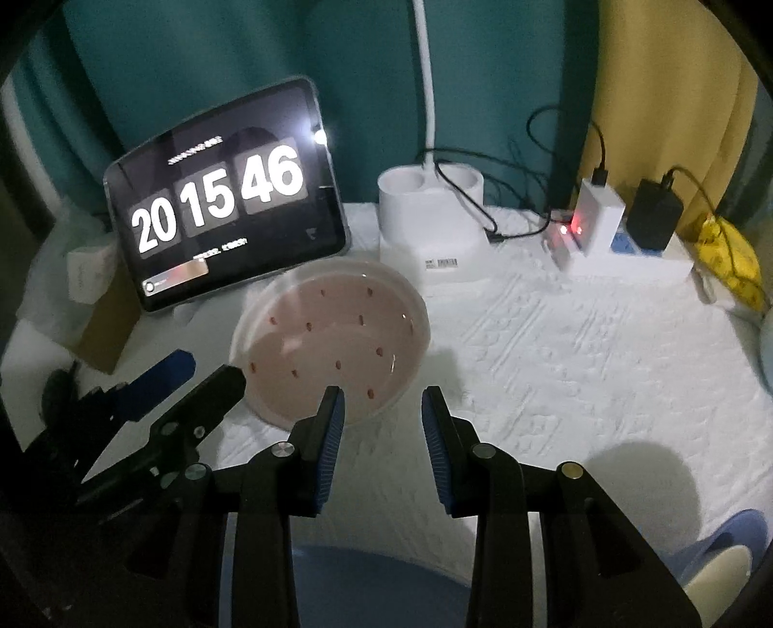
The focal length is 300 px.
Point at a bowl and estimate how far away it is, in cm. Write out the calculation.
Position in the image: (347, 323)
Edges: (302, 265), (359, 420)
Size in pixels = √((359 - 302)² + (420 - 265)²) = 165 px
Real size ≈ 11.2 cm
Depth = focal length · real size / size in pixels = 300 · 11.2 / 165 = 20.4 cm
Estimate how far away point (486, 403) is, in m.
0.184
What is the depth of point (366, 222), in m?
0.308
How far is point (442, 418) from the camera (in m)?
0.097
